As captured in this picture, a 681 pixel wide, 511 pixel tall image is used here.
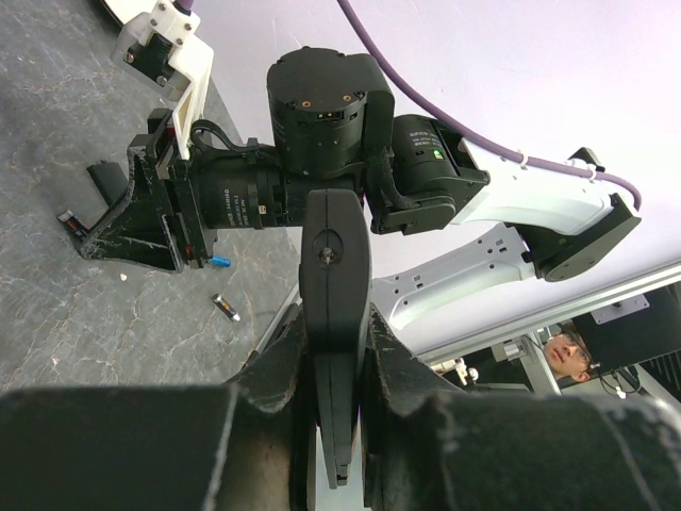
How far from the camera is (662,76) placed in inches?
28.42

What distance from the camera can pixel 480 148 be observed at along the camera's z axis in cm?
33.2

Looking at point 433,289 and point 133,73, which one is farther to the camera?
point 433,289

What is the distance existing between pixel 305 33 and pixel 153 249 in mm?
592

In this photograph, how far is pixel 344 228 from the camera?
0.269ft

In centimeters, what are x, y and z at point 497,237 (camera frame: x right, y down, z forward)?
(17.5, -2.2, 48.4)

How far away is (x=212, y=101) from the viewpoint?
0.704 metres

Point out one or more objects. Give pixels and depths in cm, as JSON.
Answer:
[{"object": "remote control", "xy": [333, 266], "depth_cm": 7.9}]

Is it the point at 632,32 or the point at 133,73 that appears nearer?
the point at 133,73

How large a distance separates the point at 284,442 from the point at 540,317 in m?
0.908

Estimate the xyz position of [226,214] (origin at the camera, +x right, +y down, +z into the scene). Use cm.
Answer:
(-8.2, -2.8, 28.2)

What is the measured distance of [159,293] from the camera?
384mm

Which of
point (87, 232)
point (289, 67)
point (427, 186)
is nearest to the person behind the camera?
point (289, 67)

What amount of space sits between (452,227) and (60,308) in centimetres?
69.0

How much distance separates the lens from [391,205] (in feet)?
0.915

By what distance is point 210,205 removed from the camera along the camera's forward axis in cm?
27.7

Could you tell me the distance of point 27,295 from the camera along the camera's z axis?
26.3 cm

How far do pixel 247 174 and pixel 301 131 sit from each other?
0.216 feet
